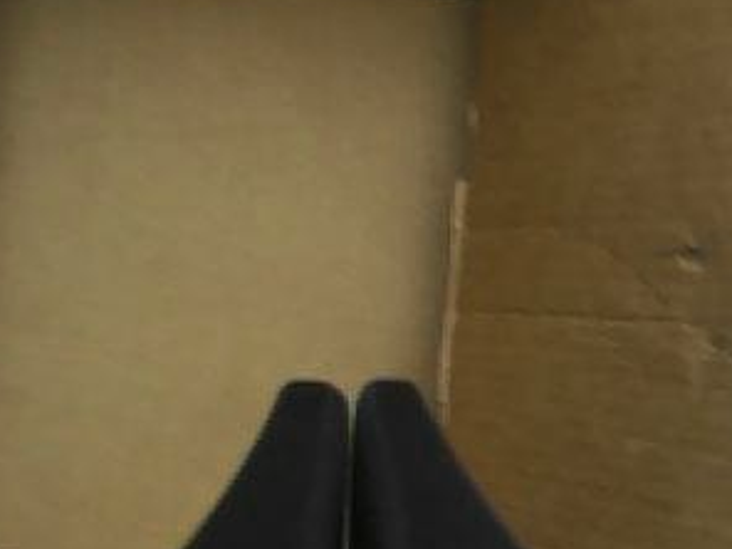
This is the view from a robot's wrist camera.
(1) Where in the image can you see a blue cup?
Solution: Can't see any blue cup.
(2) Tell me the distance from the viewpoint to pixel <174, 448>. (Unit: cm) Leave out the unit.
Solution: 35.5
